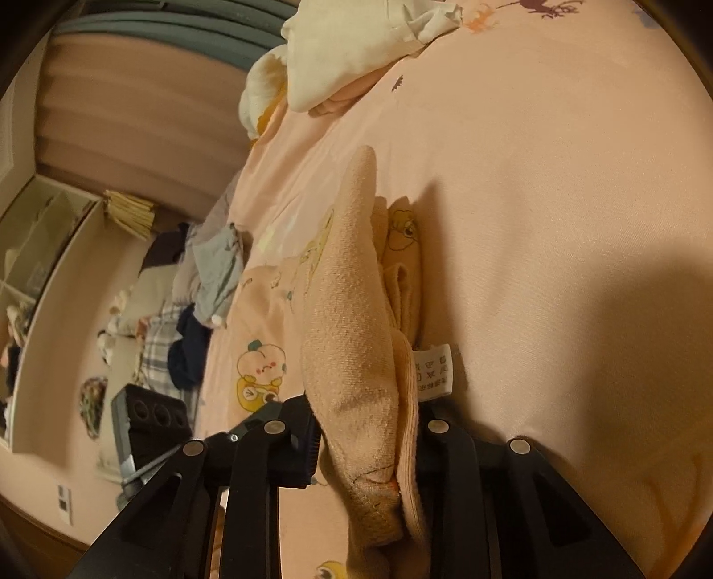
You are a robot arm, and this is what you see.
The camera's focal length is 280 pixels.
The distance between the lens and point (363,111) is 285 millimetres.
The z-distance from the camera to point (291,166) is 487 millimetres.
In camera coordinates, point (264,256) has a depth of 461 millimetres.
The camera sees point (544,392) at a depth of 67 millimetres.
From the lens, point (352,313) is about 86 millimetres away.
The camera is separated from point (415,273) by 131 millimetres.
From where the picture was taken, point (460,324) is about 104 millimetres away.
